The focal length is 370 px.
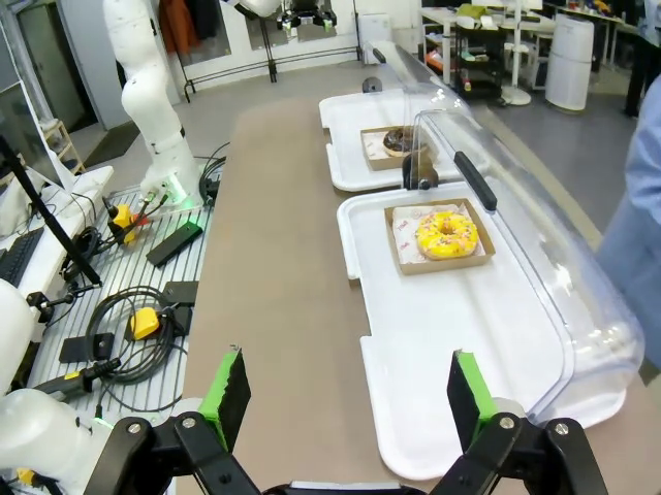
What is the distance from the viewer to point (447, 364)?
42.0 cm

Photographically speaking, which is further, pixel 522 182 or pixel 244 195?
pixel 244 195

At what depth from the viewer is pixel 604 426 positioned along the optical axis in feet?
1.059

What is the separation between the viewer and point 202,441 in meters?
0.086

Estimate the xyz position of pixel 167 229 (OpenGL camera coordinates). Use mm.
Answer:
(-439, 73, -940)

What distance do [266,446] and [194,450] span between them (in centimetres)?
34.4

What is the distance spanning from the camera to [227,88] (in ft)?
11.952

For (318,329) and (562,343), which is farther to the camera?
(318,329)

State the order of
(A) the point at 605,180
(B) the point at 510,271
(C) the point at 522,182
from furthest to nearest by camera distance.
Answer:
(A) the point at 605,180 > (B) the point at 510,271 > (C) the point at 522,182

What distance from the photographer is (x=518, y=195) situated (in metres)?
0.331

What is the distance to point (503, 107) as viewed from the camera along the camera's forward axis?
2823 millimetres

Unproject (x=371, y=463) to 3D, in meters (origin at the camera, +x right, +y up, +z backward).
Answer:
(0.043, -0.220, -0.355)

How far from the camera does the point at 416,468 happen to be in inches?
12.73

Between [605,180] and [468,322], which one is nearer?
[468,322]

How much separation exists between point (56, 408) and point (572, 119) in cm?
362.7

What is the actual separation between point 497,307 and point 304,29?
153.07 inches

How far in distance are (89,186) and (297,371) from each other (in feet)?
3.456

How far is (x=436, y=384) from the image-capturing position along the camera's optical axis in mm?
404

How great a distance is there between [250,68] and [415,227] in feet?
12.586

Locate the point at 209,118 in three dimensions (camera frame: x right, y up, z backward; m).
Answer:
(-1.097, 1.246, -3.089)

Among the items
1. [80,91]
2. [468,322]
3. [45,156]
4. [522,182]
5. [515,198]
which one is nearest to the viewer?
[515,198]

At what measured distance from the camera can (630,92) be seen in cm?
253.7

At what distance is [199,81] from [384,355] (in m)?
4.160
